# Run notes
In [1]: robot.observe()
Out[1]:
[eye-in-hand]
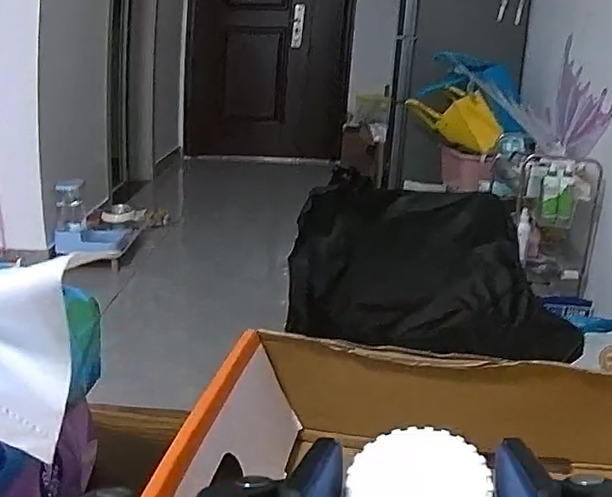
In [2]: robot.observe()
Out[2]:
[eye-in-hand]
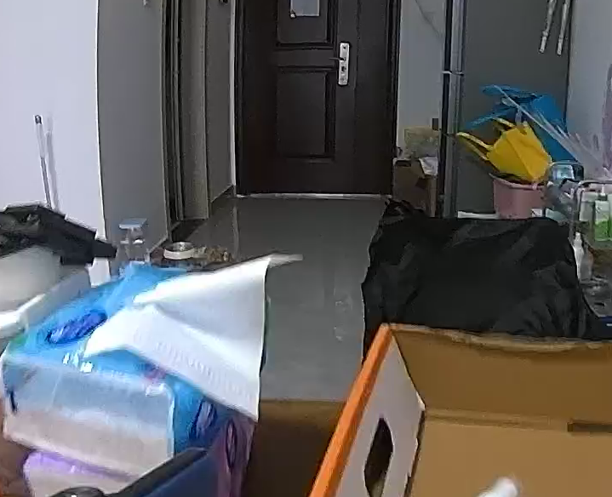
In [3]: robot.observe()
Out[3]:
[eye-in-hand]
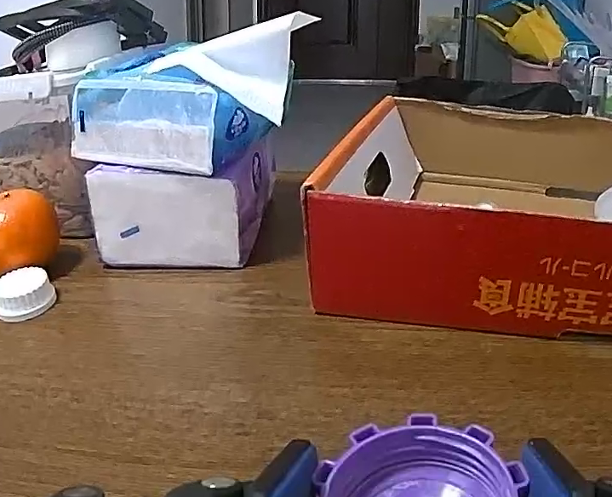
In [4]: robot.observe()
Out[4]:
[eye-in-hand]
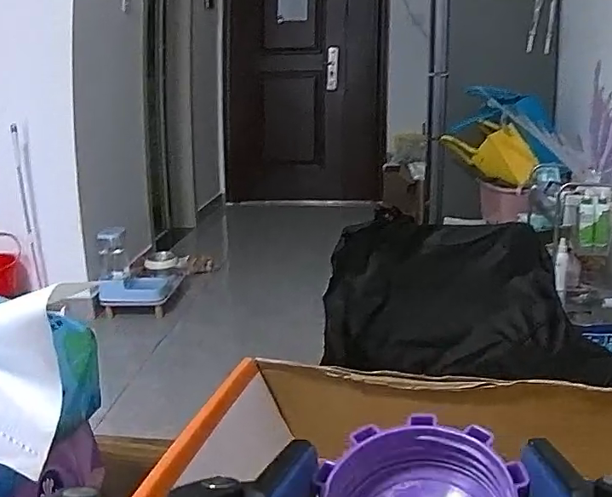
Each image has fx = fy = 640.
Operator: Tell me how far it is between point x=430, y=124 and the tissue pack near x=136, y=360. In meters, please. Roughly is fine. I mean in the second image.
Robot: 4.5 metres.
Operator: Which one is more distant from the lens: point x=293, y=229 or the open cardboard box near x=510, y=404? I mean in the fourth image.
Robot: Point x=293, y=229.
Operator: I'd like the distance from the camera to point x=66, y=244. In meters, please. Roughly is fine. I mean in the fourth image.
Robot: 2.6 metres.
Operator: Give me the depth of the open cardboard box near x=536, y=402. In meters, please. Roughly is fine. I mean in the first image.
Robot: 0.3 metres.
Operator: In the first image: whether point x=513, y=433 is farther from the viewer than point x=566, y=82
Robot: No.
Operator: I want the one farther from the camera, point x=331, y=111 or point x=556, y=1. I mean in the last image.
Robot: Point x=331, y=111.
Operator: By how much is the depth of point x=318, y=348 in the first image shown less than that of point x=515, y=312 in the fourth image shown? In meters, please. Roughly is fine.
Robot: 0.9 metres.
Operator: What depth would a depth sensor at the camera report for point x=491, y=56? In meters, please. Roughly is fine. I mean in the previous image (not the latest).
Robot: 2.8 metres.
